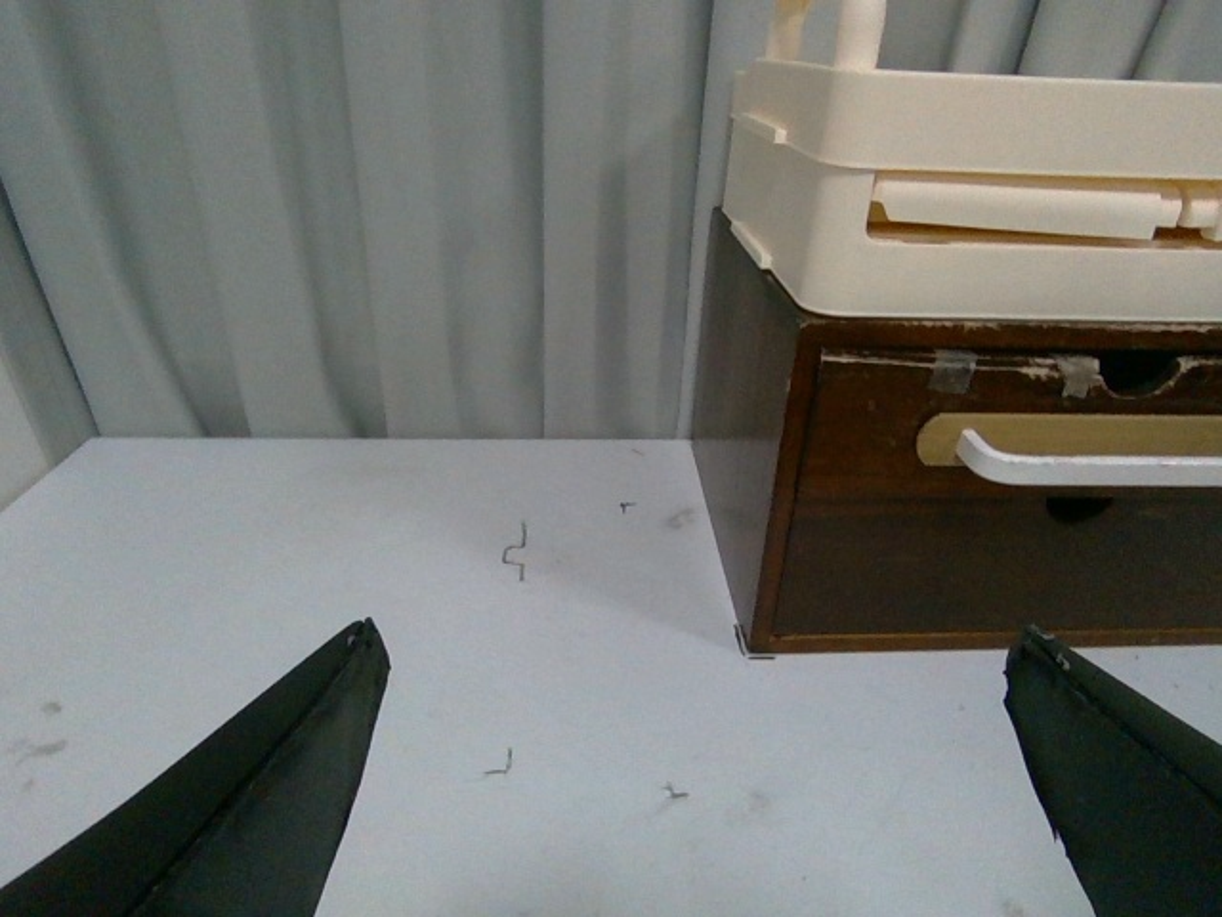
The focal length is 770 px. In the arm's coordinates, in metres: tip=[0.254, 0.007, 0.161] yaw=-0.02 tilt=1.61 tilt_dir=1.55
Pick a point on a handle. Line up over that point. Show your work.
Handle: pixel (999, 467)
Going straight down, the gripper lands: below the picture
Error right in the picture ≈ 0.182 m
Error up in the picture ≈ 0.241 m
Picture right, in the arm's axes = (cos(yaw), sin(yaw)) = (cos(-0.02), sin(-0.02)) = (1.000, -0.020)
Picture up, in the arm's axes = (-sin(yaw), cos(yaw)) = (0.020, 1.000)
Move = error right · picture right + error up · picture up = 0.182 · (1.000, -0.020) + 0.241 · (0.020, 1.000) = (0.187, 0.237) m
New position = tip + move = (0.254, 0.007) + (0.187, 0.237) = (0.441, 0.244) m
Distance to move = √(0.187² + 0.237²) = 0.302 m
Lined up to begin with (within 0.02 m)? 0.302 ≥ 0.02, so no
